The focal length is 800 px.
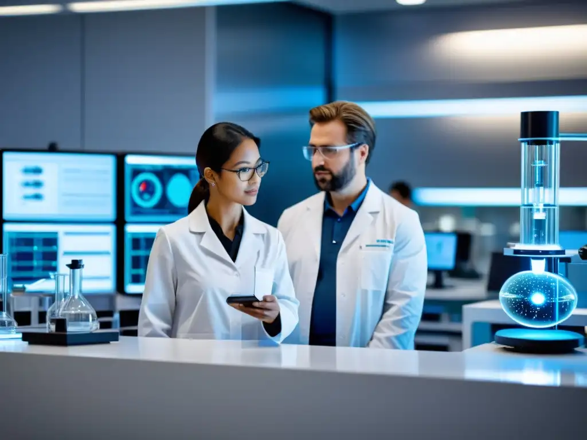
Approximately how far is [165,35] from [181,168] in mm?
1379

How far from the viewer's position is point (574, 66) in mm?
6078

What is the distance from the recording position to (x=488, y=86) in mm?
6285

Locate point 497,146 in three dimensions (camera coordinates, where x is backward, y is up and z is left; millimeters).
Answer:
(-6285, 575, -1607)

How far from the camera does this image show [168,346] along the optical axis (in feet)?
6.57

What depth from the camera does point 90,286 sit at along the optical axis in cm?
381

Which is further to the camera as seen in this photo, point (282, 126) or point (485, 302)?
point (282, 126)

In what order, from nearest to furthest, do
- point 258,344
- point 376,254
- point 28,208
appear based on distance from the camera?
point 258,344, point 376,254, point 28,208

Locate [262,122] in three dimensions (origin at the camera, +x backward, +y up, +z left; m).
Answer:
(-5.58, 0.68, 0.21)

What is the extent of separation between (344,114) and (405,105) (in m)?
3.71

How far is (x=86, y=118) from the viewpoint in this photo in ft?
16.1

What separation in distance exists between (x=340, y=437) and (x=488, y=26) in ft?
17.3

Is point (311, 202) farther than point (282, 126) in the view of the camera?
No

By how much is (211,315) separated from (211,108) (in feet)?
9.16

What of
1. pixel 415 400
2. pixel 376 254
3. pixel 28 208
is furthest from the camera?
pixel 28 208

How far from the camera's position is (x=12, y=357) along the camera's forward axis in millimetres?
1897

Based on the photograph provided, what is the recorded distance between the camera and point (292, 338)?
9.22 feet

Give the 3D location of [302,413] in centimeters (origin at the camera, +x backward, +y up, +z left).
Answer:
(-166, -40, -2)

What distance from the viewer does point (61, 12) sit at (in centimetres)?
298

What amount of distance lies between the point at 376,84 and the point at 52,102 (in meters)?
2.81

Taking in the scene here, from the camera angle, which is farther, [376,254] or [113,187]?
[113,187]

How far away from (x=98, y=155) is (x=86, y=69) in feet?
4.18

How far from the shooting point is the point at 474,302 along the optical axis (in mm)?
5297
